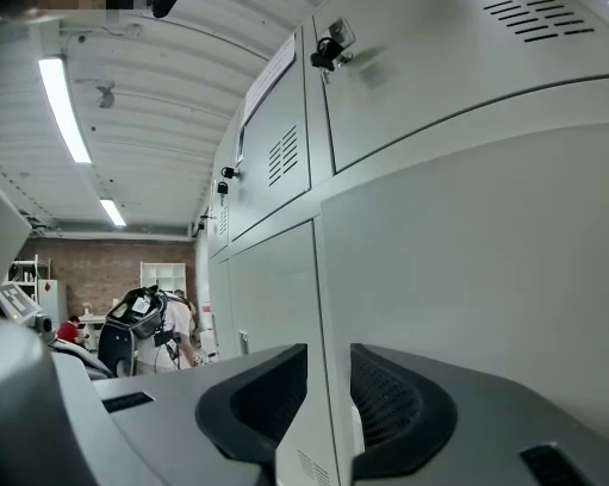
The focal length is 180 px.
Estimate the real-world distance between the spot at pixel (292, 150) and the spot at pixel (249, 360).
About 0.214 meters.
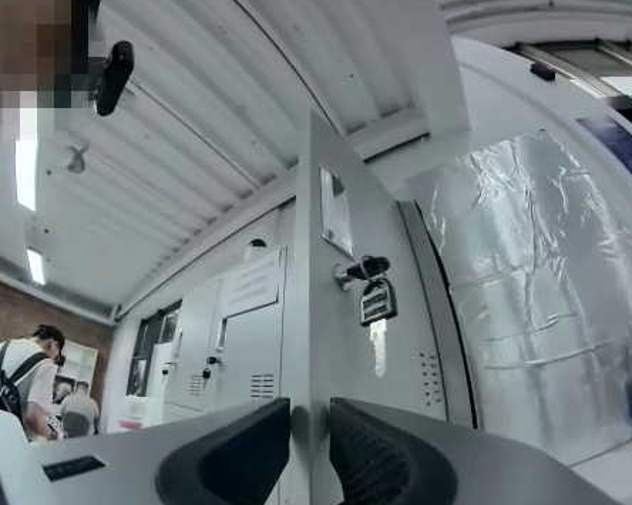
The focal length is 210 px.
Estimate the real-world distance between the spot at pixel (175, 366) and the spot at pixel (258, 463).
About 0.791 meters.
